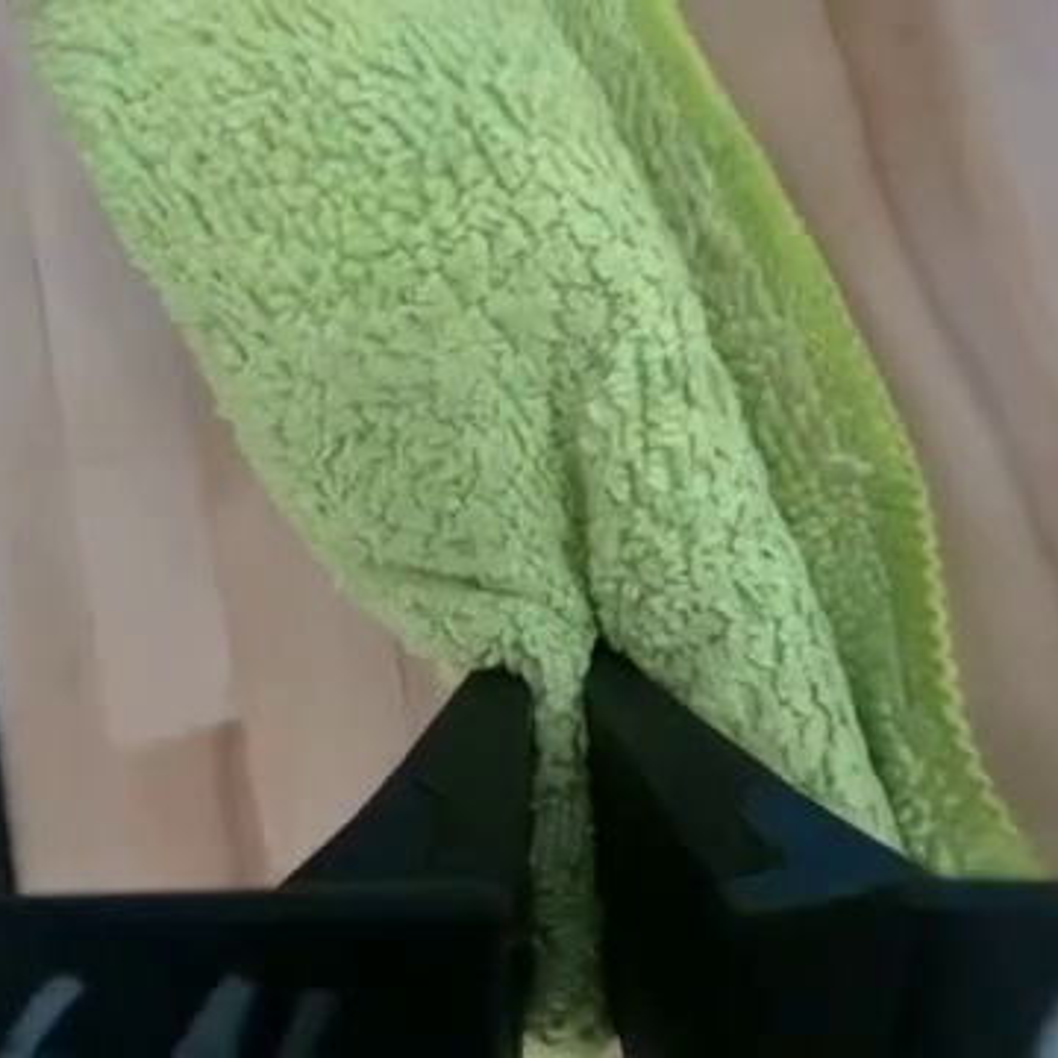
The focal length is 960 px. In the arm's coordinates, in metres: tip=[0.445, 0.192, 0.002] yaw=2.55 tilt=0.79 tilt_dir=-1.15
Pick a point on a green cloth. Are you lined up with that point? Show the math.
Green cloth: pixel (512, 386)
Spot straight below the gripper: (589, 690)
Error right in the picture ≈ -0.003 m
Error up in the picture ≈ 0.034 m
Picture right, in the arm's axes = (cos(yaw), sin(yaw)) = (cos(2.55), sin(2.55)) = (-0.830, 0.558)
Picture up, in the arm's axes = (-sin(yaw), cos(yaw)) = (-0.558, -0.830)
Move = error right * picture right + error up * picture up = -0.003 * (-0.830, 0.558) + 0.034 * (-0.558, -0.830) = (-0.016, -0.030) m
Target = tip + move = (0.445, 0.192) + (-0.016, -0.030) = (0.429, 0.162) m
Distance to move = sqrt((-0.016)^2 + (-0.030)^2) = 0.034 m
Lined up (within 0.02 m)? 0.034 >= 0.02, so no
